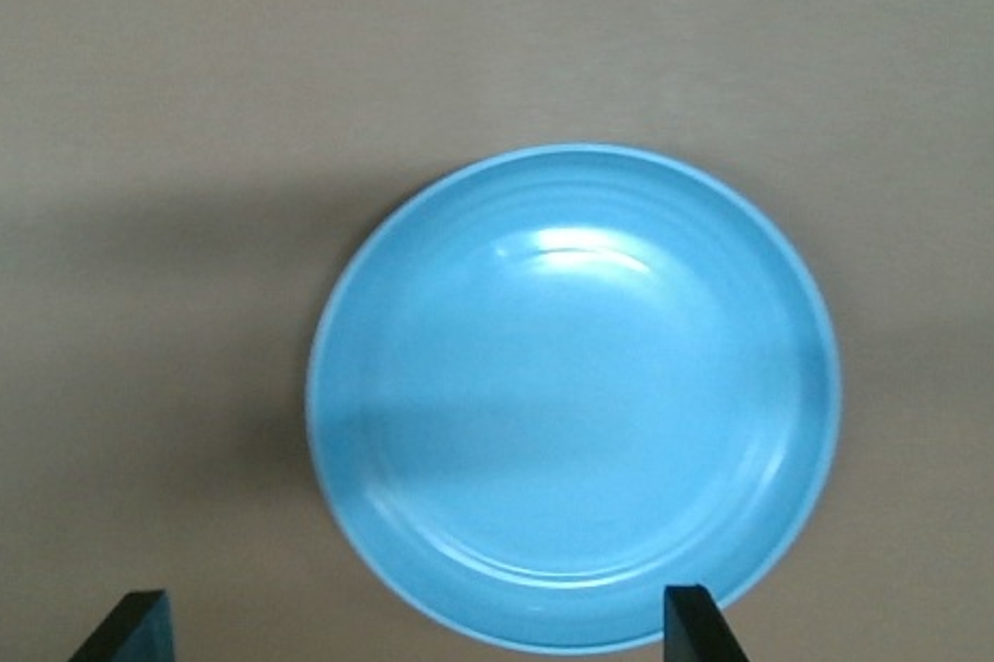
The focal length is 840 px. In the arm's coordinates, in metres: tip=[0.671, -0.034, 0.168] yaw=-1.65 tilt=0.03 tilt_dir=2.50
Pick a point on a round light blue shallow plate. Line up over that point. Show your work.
Round light blue shallow plate: at (572, 378)
Spot straight below the gripper: (450, 387)
Gap right in the picture: about 0.049 m
Gap up in the picture: about 0.003 m
Picture right, in the arm's axes = (cos(yaw), sin(yaw)) = (cos(-1.65), sin(-1.65)) = (-0.079, -0.997)
Picture up, in the arm's axes = (-sin(yaw), cos(yaw)) = (0.997, -0.079)
Move = gap right * picture right + gap up * picture up = 0.049 * (-0.079, -0.997) + 0.003 * (0.997, -0.079) = (-0.001, -0.049) m
Target = tip + move = (0.671, -0.034) + (-0.001, -0.049) = (0.670, -0.083) m
Length of the move = sqrt((-0.001)^2 + (-0.049)^2) = 0.049 m
Already lined up (within 0.02 m)? 0.049 >= 0.02, so no
